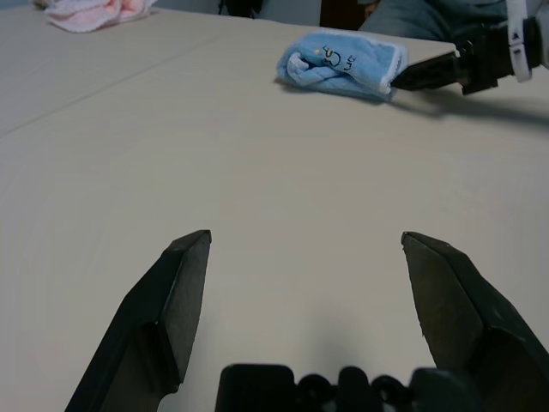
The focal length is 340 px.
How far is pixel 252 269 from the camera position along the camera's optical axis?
225mm

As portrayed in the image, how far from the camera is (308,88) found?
45.0cm

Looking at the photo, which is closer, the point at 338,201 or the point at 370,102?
the point at 338,201

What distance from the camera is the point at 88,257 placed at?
0.755 feet

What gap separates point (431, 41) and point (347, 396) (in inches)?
28.76

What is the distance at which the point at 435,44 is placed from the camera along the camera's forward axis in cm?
62.2

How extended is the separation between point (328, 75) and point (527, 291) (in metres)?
0.318

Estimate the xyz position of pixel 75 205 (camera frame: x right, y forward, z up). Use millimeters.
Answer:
(-160, 271, 2)

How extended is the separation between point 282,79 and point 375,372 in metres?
0.406

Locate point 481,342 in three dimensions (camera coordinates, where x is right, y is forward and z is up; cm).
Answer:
(4.7, 7.6, -3.0)

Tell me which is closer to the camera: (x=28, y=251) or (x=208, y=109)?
(x=28, y=251)

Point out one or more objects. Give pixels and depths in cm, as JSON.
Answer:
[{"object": "towel", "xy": [343, 63], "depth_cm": 41.8}]

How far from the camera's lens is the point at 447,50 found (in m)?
0.595

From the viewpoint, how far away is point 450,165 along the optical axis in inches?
12.70

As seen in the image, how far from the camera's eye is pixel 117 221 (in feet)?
0.841

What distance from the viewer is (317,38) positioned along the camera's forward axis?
1.435 feet

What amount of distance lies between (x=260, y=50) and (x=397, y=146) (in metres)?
0.349

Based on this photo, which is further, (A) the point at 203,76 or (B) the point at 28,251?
(A) the point at 203,76
